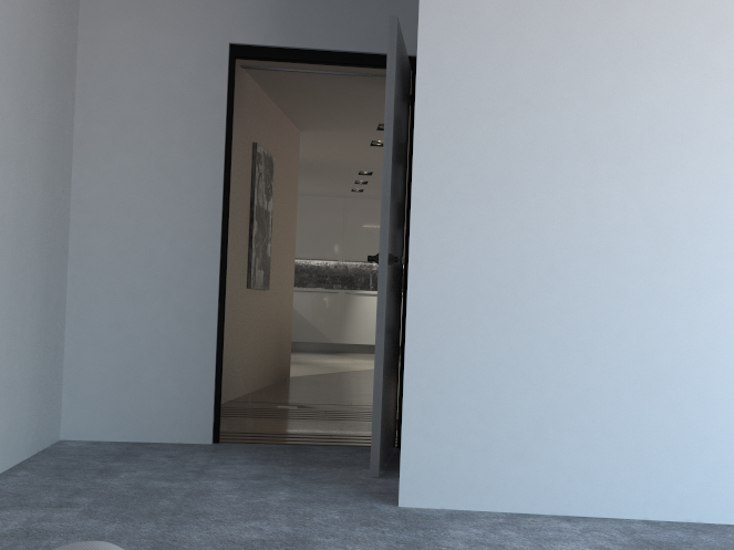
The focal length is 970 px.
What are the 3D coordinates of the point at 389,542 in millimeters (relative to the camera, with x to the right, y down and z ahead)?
(70, 851, 3072)

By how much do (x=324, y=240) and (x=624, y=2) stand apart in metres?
12.3

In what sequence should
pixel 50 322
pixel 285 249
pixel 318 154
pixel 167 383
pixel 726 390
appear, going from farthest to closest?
pixel 318 154, pixel 285 249, pixel 167 383, pixel 50 322, pixel 726 390

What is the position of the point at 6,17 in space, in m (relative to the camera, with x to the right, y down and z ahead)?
(-1.41, -1.01, 3.90)

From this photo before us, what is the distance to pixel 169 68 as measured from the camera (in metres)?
5.12

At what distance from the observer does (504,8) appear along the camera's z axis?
3.67 meters

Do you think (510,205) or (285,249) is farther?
(285,249)

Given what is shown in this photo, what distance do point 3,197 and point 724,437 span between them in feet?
9.66

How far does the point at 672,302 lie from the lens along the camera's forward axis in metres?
3.57

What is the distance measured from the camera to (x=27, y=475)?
401 cm

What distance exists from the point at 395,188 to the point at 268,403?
3.14 meters

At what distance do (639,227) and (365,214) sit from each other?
12.3 metres

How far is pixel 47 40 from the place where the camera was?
451 cm

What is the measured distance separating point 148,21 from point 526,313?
8.86 ft

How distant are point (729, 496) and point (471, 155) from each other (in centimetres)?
159

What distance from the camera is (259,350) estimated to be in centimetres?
836

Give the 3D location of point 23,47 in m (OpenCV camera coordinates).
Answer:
(-1.43, -0.95, 4.15)

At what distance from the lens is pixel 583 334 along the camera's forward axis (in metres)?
3.60

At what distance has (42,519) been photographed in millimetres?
3235

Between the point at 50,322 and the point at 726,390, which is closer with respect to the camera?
the point at 726,390

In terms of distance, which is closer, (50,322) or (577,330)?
(577,330)

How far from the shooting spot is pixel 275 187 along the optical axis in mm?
8786

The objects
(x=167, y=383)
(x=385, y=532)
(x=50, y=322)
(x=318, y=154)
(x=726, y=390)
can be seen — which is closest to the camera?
(x=385, y=532)
